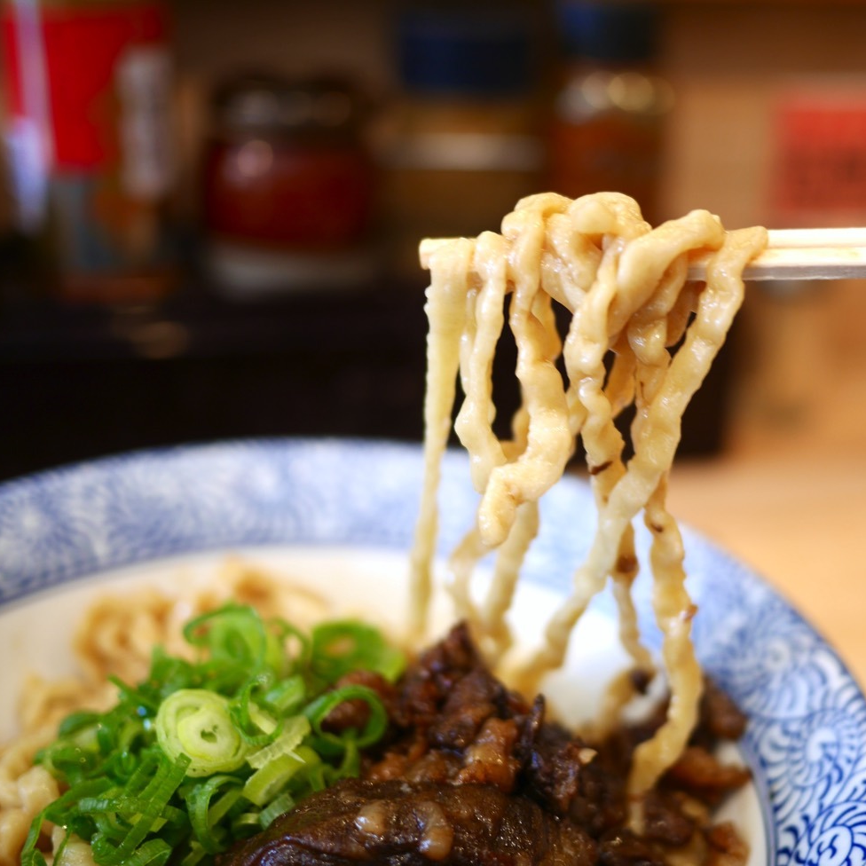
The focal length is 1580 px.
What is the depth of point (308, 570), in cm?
53.4
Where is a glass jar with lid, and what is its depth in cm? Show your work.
Position in the image: (288, 185)
Edges: (288, 80), (288, 289)
Span in the image = 289 - 80 = 209 px
Physical span ≈ 8.6 cm
Depth = focal length · physical span / span in the image = 1580 · 8.6 / 209 = 65.0 cm
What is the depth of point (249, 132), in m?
0.64
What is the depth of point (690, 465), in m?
0.72
